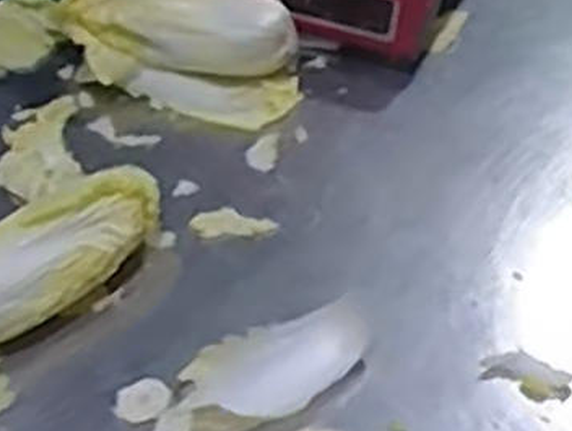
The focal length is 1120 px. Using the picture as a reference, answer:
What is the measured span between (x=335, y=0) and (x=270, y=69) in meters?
0.094

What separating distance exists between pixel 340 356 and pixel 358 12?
0.380 metres

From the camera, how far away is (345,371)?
819 mm

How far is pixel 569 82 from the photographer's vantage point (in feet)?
3.382

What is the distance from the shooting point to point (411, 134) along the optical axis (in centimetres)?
99.5

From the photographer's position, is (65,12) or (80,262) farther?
(65,12)

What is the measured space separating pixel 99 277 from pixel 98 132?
0.199 meters

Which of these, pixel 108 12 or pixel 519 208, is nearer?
pixel 519 208

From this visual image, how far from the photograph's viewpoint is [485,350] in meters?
0.835

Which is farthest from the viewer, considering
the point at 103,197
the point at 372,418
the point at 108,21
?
the point at 108,21

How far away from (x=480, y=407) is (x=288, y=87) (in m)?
0.388

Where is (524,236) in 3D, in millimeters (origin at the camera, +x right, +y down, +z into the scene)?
(194, 18, 911)

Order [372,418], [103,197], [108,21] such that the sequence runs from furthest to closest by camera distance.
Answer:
[108,21] → [103,197] → [372,418]

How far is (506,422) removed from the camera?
0.789 m

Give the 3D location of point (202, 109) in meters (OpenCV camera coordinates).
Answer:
(-0.077, -0.097, 1.039)

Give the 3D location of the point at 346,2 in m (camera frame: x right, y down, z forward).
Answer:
(0.058, -0.204, 1.064)

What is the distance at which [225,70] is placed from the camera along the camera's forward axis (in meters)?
1.052

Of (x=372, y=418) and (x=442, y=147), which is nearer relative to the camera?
(x=372, y=418)

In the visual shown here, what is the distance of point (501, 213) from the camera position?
0.923m

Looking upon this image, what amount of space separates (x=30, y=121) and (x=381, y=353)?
0.416 metres

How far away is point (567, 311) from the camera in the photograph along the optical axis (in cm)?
85.8

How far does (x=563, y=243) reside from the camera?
901 mm

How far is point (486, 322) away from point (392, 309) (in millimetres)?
72
